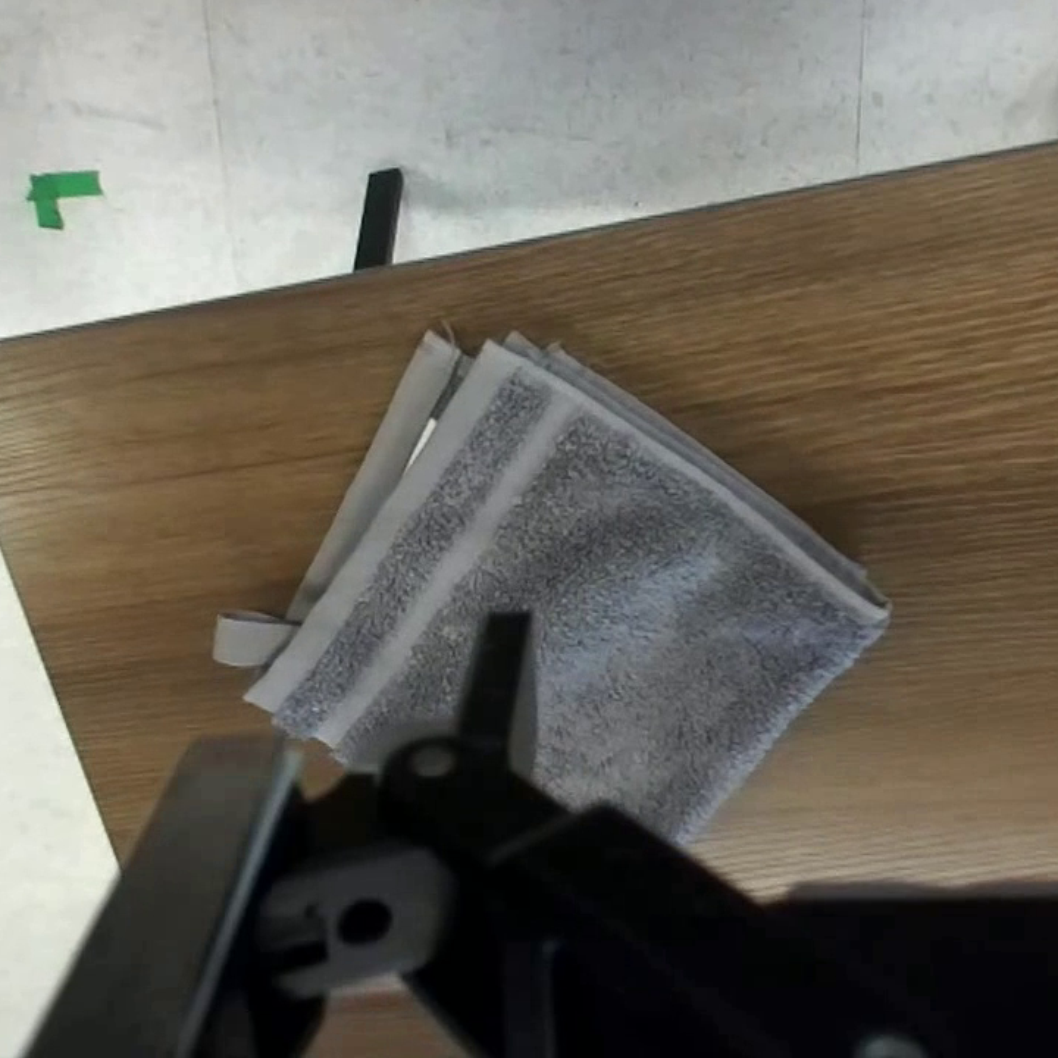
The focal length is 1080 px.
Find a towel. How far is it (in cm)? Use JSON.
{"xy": [540, 504], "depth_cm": 36.9}
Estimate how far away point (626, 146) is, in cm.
99.8
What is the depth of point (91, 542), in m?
0.408
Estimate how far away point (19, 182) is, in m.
1.051
